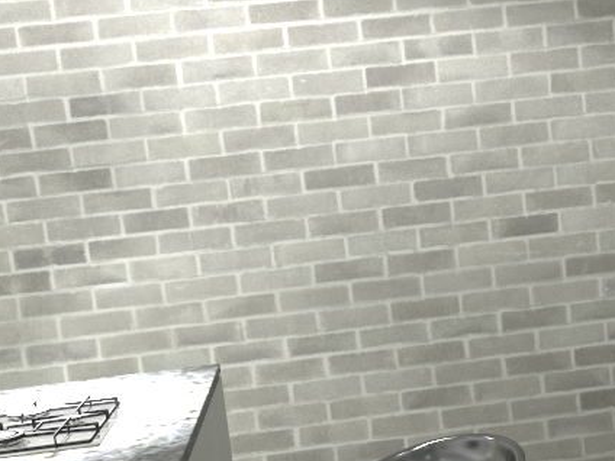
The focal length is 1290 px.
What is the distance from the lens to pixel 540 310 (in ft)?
15.9

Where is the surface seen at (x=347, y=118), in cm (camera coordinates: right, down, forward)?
(15, -41, 479)

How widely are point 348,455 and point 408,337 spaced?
51cm

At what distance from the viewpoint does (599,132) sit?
15.7ft

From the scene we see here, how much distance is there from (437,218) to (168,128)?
1.03 metres

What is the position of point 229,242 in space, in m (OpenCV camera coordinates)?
(-0.28, 0.05, 4.82)

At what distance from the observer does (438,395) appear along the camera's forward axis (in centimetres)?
486

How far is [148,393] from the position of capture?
3.47 m

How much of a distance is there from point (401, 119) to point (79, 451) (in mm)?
2300

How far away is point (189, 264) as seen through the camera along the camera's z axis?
483 cm

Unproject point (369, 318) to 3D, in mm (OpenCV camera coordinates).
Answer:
(232, 330, 4838)

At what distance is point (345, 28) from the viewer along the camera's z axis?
15.7ft

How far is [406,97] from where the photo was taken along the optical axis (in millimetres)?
4789

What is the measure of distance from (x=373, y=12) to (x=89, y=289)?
1.45 meters

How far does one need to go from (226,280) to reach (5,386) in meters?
0.89

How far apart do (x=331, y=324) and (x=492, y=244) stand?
677 millimetres

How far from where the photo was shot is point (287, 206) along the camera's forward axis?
4815 mm

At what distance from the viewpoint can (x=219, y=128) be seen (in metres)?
4.80
